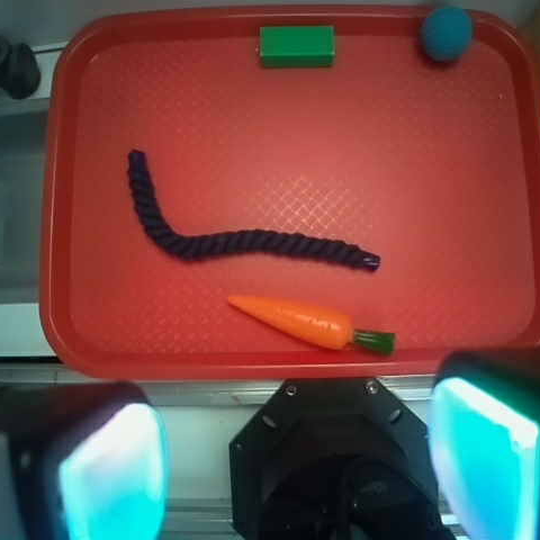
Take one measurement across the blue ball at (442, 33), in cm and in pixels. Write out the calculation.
Physical span ~ 4.2 cm
Endpoints: (420, 33), (471, 33)
Span in the image = 471 - 420 = 51 px
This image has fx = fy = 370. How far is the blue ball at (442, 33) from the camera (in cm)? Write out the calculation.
Depth = focal length * physical span / span in the image = 370 * 4.2 / 51 = 30.5 cm
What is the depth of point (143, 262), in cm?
29.0
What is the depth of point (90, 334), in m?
0.284
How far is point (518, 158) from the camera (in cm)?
30.9
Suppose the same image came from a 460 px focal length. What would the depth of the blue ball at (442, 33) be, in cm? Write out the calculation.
Depth = focal length * physical span / span in the image = 460 * 4.2 / 51 = 37.9 cm
